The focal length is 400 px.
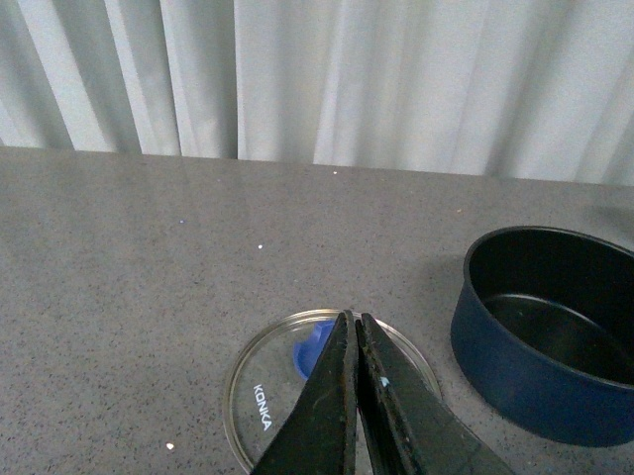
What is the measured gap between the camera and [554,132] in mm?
587

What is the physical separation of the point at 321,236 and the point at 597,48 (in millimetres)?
439

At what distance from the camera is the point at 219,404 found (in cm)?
30.3

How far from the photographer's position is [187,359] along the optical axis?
0.34 meters

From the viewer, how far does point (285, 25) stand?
54.1 centimetres

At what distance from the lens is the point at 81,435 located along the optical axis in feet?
0.92

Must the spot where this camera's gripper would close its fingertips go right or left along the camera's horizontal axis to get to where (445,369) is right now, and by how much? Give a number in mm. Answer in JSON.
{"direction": "right", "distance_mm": 101}

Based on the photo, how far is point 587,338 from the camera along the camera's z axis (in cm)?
36.2

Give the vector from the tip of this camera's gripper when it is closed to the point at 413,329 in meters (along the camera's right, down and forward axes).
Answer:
(0.083, 0.059, 0.269)

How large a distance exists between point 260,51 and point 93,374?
0.45 metres

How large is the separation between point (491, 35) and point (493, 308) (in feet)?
1.23

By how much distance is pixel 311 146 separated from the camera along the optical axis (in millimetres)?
660

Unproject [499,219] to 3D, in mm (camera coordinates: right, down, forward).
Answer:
(251, -33, 537)

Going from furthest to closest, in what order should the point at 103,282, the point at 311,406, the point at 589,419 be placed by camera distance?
the point at 103,282, the point at 589,419, the point at 311,406

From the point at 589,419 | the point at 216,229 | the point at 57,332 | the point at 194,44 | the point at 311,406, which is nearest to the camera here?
the point at 311,406

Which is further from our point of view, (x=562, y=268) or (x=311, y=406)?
(x=562, y=268)

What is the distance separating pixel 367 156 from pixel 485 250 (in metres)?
0.35

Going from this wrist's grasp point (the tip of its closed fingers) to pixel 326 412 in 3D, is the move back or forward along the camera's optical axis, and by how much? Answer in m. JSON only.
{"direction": "back", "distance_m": 0.036}

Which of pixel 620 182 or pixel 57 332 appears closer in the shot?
pixel 57 332

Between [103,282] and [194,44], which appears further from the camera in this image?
[194,44]

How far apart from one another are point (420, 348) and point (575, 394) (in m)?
0.12

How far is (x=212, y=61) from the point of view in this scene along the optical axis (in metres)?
0.58

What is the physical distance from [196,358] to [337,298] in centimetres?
14.7

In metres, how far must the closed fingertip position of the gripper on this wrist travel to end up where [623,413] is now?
0.25

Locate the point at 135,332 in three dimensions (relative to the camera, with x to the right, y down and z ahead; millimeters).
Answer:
(-167, 82, 363)

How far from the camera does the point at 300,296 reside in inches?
15.98

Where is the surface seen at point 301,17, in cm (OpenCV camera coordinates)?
(-2.0, -31.3, 54.3)
